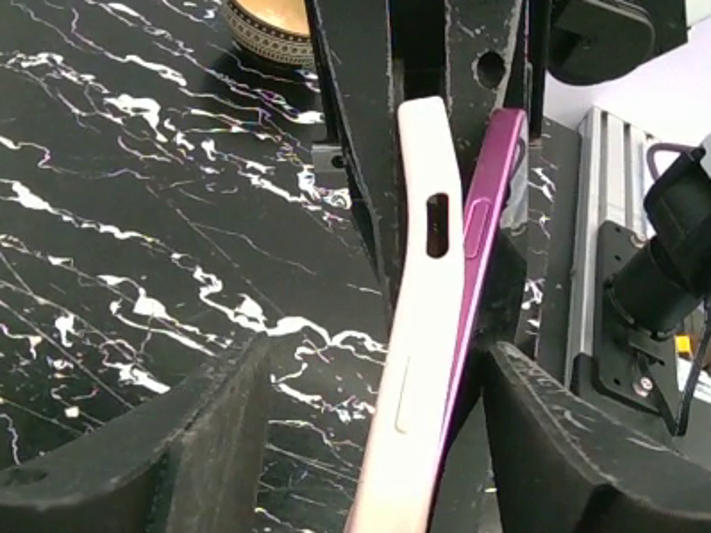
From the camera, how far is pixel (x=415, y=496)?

about 10.4 cm

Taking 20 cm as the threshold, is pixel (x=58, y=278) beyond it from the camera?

yep

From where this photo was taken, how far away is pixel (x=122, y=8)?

about 61.3 cm

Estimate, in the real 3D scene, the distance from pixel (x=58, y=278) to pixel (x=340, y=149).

about 25.2 cm

